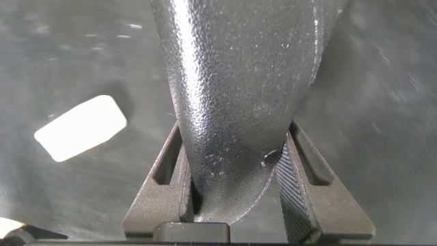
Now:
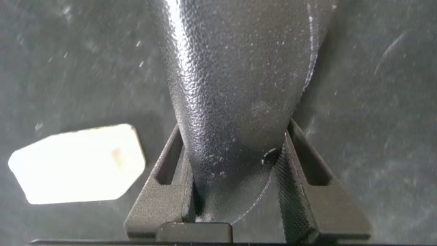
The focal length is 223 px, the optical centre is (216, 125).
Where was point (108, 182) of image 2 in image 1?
[97, 129]
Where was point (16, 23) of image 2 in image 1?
[20, 49]
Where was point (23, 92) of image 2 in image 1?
[38, 95]
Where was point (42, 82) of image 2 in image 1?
[46, 84]
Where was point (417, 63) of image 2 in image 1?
out of view
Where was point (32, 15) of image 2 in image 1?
[27, 40]
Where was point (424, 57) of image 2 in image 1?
out of view
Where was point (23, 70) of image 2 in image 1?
[33, 80]
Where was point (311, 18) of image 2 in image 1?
on the gripper
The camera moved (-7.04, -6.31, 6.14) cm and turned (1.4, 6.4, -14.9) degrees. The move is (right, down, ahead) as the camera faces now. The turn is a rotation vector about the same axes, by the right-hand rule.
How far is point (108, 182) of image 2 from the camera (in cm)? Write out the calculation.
In image 1: (97, 129)
Lens distortion: small
With the camera's turn undone = (97, 129) rotated by (-1.4, -6.4, 14.9) degrees = (66, 99)
Shift in y = 99 − 182 = -83 px
Pixels from centre = 99 − 125 = -26 px
Depth = (focal length × move down − pixels from centre × move ahead) / shift = (223 × (-6.31) − (-26) × 6.14) / (-83) = (-1407.13 − (-159.64)) / (-83) = -1247.49 / (-83) = 15.0 cm
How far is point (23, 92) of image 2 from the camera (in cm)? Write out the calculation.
In image 1: (38, 95)
Lens distortion: small
With the camera's turn undone = (38, 95) rotated by (-1.4, -6.4, 14.9) degrees = (10, 45)
Shift in y = 45 − 92 = -47 px
Pixels from centre = 45 − 125 = -80 px
Depth = (focal length × move down − pixels from centre × move ahead) / shift = (223 × (-6.31) − (-80) × 6.14) / (-47) = (-1407.13 − (-491.2)) / (-47) = -915.93 / (-47) = 19.5 cm
